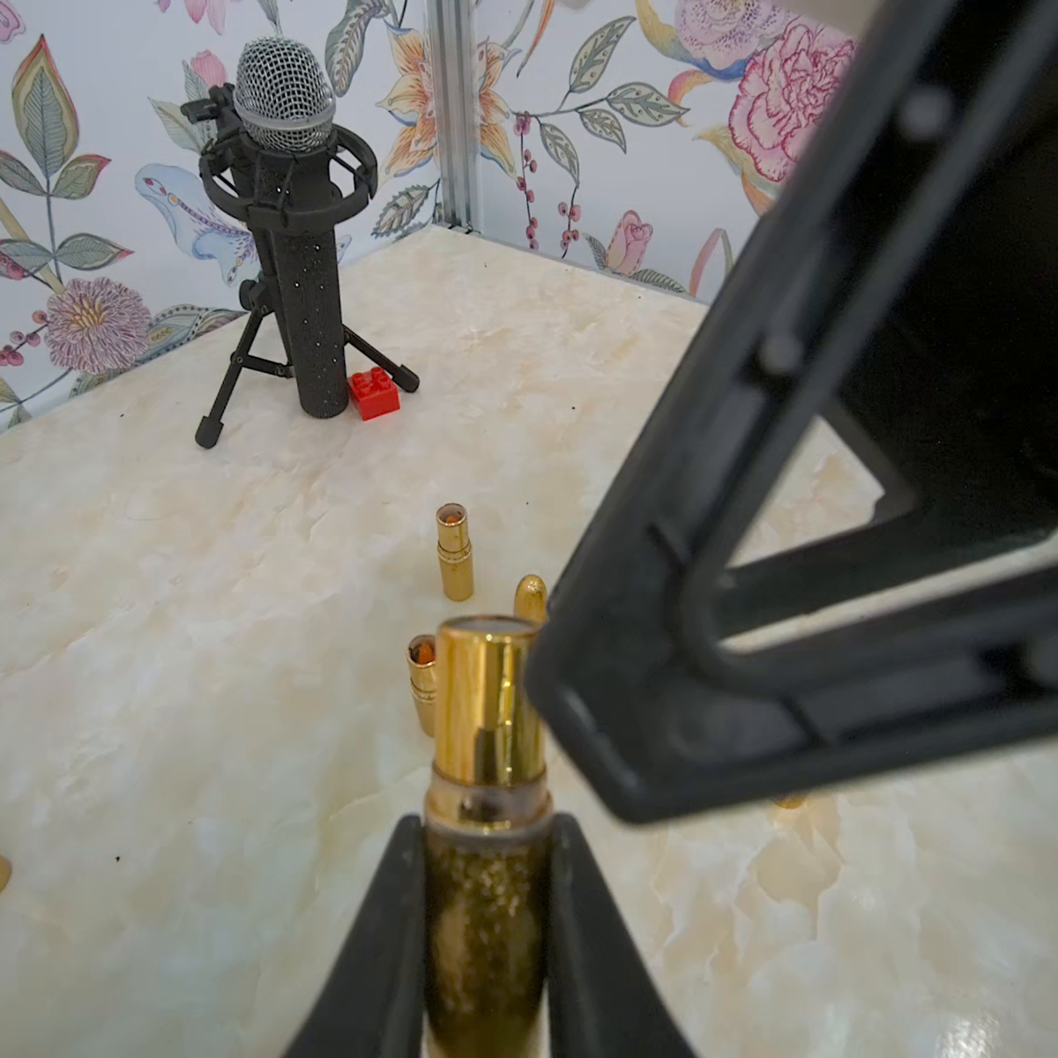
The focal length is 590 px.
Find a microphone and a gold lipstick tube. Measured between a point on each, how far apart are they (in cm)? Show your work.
Microphone: pixel (271, 156), depth: about 31.8 cm
Gold lipstick tube: pixel (507, 938), depth: about 7.9 cm
Difference across the image: about 26.1 cm
Depth difference = 31.8 - 7.9 = 23.9 cm
Distance = sqrt(difference across the image^2 + depth difference^2) = sqrt(26.1^2 + 23.9^2) = 35.4 cm
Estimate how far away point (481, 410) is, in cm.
48.0
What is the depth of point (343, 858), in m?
0.258
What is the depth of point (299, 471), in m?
0.438
